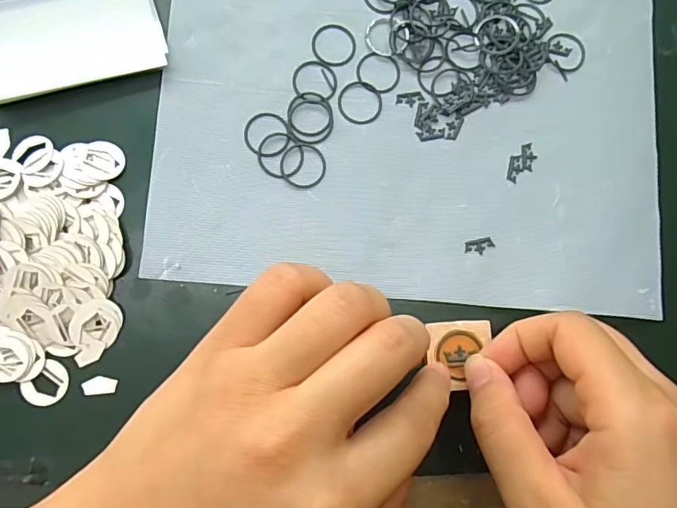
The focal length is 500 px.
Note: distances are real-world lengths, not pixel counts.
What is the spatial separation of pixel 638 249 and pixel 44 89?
27.7cm

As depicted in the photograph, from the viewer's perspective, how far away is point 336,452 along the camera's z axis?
14.1cm

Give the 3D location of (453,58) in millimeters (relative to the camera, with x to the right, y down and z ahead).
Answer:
(55, -94, 239)

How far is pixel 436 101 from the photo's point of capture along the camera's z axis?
235 mm

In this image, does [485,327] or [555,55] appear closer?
[485,327]

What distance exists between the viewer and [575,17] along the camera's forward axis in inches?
9.78

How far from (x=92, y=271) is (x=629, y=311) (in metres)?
0.236

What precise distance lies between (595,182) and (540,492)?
5.65 inches

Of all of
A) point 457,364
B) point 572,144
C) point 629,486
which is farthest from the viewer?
point 572,144

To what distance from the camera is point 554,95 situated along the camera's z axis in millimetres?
241

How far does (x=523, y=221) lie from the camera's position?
0.754 feet

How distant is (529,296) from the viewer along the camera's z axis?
8.77 inches

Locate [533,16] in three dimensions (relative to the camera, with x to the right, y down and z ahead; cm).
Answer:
(9.7, -11.7, 24.6)

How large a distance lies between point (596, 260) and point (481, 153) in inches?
2.83

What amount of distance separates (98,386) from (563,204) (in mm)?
221

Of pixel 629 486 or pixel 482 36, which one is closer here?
pixel 629 486

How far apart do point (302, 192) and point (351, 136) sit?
35 mm

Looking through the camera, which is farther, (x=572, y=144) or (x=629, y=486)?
(x=572, y=144)

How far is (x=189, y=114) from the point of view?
22.3 cm

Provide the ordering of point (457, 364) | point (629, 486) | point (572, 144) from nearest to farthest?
point (629, 486), point (457, 364), point (572, 144)

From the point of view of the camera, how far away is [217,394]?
0.151 meters

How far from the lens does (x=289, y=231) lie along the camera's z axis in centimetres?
22.2

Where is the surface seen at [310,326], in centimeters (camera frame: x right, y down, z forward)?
(-0.8, 2.2, 14.9)
